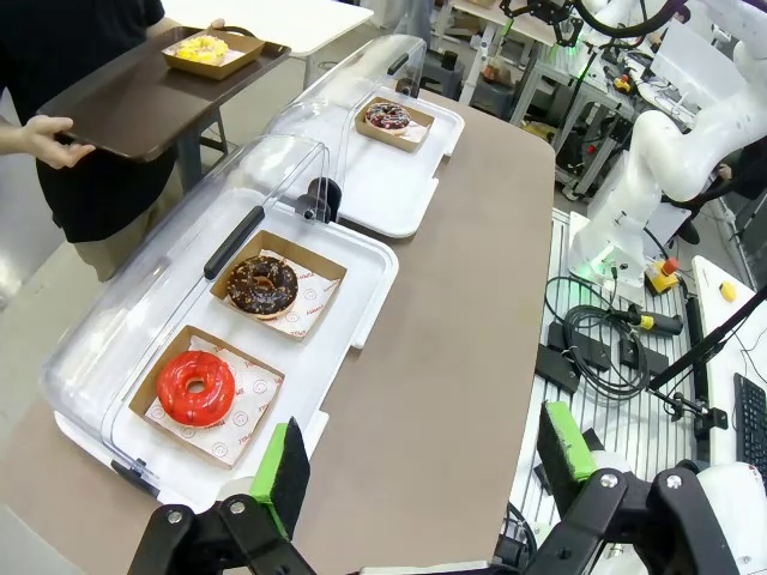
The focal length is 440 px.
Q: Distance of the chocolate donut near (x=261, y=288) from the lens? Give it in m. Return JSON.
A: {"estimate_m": 0.56}
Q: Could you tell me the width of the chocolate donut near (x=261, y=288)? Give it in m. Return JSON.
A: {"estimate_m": 0.09}
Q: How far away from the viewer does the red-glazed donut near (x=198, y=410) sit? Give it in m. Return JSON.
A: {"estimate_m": 0.44}
